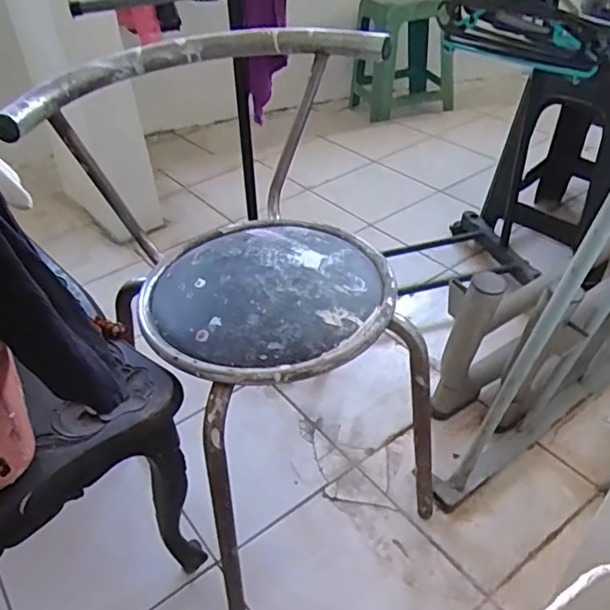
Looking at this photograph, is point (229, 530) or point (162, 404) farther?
point (229, 530)

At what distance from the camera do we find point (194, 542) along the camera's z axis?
0.888 m

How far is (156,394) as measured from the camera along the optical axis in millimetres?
623

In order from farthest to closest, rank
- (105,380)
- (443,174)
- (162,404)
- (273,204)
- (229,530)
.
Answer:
(443,174)
(273,204)
(229,530)
(162,404)
(105,380)

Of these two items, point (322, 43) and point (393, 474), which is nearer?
point (322, 43)

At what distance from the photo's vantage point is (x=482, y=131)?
8.095 ft

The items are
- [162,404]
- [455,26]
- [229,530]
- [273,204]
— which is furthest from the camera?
[455,26]

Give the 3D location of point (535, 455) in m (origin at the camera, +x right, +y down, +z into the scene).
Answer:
(0.434, 0.286, 1.074)

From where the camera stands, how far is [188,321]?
2.216ft

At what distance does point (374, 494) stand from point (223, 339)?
20.70 inches

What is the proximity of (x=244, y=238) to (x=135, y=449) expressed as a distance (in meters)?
0.338

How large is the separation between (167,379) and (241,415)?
0.514 metres

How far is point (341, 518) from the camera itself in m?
0.972

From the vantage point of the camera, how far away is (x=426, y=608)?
86.0 centimetres

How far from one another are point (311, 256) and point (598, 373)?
0.723 metres

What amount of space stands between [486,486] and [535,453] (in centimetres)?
13.0

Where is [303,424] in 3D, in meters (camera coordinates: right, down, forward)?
(-0.004, 0.246, 1.142)

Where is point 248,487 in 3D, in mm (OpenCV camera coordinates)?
(-104, 333, 1005)

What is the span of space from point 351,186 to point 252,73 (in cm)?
100.3

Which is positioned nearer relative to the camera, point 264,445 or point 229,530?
point 229,530

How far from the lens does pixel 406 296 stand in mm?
1470

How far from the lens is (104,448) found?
1.910ft

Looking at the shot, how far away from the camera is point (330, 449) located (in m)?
1.095
